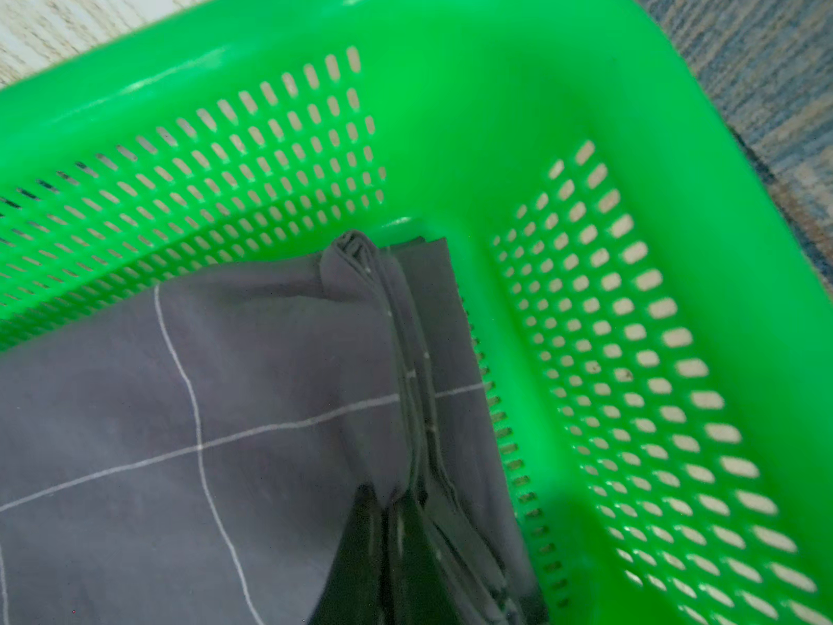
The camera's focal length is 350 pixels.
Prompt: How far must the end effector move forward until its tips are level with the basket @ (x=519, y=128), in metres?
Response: 0.065 m

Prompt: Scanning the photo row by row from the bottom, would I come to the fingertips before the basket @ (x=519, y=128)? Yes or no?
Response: yes

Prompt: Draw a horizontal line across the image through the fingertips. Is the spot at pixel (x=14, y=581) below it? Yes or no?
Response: yes

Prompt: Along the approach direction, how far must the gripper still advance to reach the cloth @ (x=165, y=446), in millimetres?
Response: 21 mm

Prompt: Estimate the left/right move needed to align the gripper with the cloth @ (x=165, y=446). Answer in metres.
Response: left 0.072 m

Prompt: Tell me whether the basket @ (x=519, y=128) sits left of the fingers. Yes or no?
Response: no

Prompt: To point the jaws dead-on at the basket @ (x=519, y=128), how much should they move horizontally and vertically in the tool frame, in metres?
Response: right 0.044 m, then up 0.086 m

